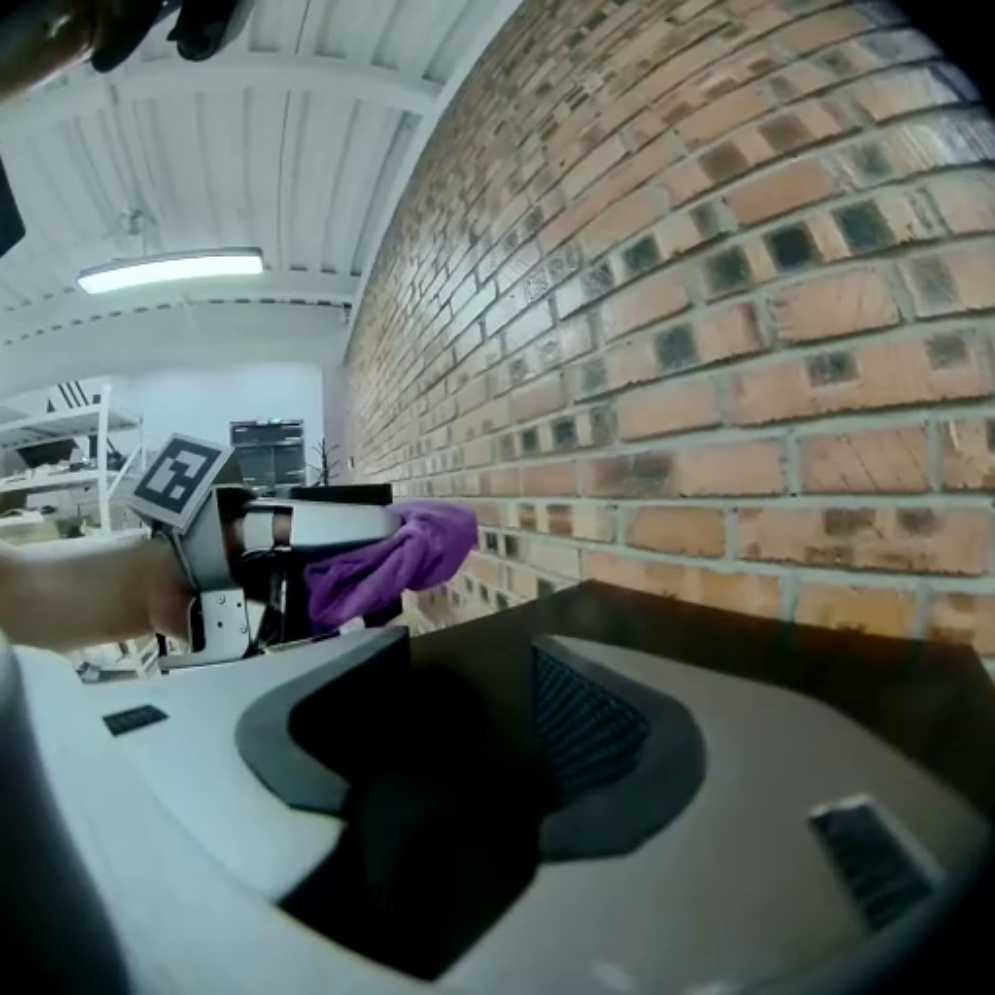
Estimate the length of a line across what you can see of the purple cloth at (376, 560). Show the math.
True span ~ 12.4 cm
Endpoints: (309, 589), (474, 520)
Apparent span = sqrt((474 - 309)**2 + (589 - 520)**2) = 179 px
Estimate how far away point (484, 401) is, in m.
0.56
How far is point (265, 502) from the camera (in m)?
0.17
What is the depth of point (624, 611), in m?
0.25
